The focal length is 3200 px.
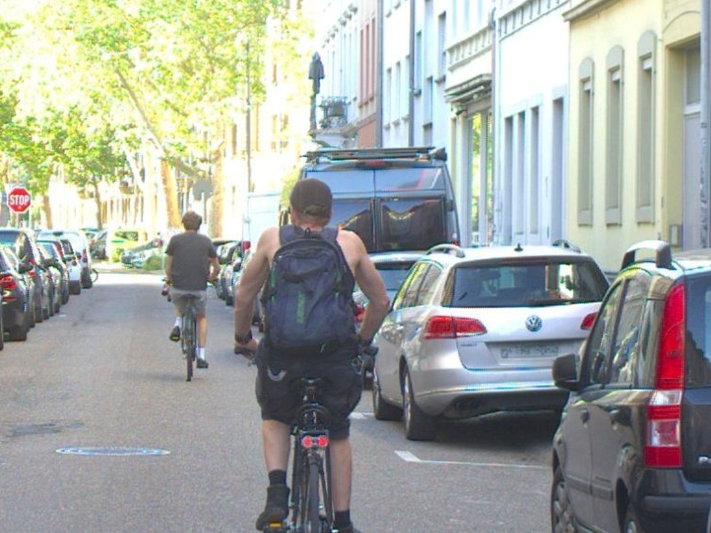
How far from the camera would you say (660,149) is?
3885 centimetres

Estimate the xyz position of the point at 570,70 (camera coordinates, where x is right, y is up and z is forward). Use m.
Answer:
(3.16, 2.87, 47.49)

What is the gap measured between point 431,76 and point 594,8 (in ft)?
103

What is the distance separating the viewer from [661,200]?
127 feet

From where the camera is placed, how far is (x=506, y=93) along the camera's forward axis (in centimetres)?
5611

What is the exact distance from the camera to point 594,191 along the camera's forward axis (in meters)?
44.6

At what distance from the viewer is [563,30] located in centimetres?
4846

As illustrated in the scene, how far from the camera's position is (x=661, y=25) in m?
38.9

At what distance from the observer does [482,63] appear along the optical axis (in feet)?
200

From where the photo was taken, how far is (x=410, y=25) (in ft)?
257

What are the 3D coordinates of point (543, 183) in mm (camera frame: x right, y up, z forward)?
(3023, 1338, 51907)

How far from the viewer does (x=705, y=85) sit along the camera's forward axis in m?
35.9

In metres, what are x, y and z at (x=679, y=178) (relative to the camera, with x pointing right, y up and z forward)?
(3.80, 1.02, 37.94)
